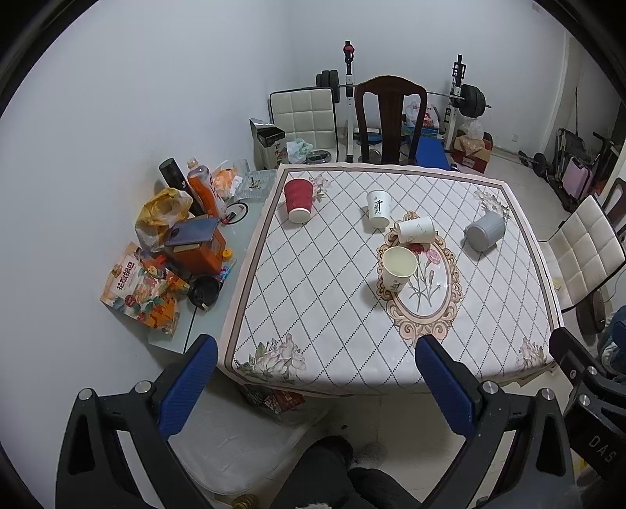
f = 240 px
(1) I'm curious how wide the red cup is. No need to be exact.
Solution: About 3 inches.
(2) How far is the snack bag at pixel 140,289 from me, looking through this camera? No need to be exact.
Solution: About 18 inches.
